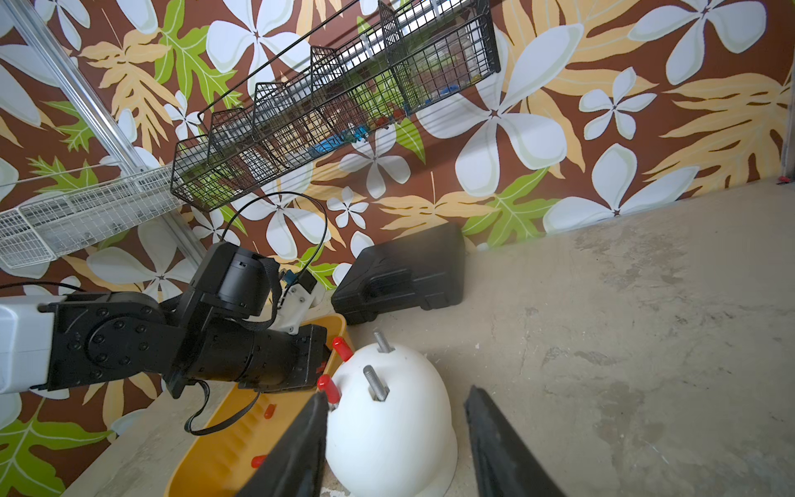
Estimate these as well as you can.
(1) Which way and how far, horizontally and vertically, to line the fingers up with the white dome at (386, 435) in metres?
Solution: Correction is 0.008 m left and 0.120 m down.
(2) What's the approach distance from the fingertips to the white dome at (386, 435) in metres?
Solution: Estimated 0.064 m.
